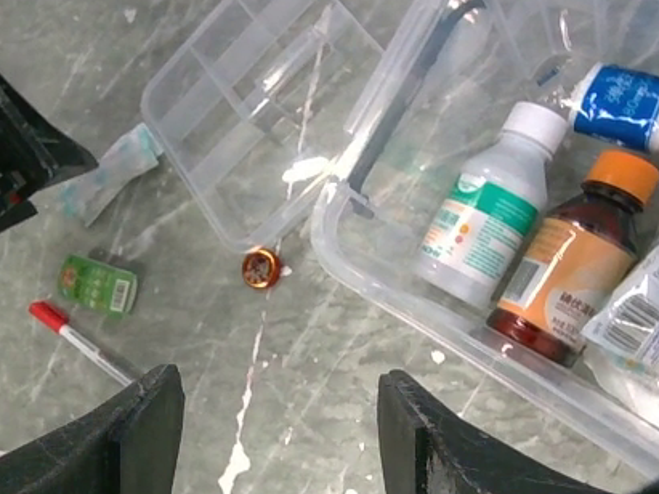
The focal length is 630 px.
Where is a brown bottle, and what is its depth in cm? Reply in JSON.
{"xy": [582, 252], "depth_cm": 27.8}
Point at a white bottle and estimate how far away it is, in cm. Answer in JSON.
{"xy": [478, 230], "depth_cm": 30.0}
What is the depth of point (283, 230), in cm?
40.5
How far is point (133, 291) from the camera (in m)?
0.453
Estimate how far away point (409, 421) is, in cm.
10.9
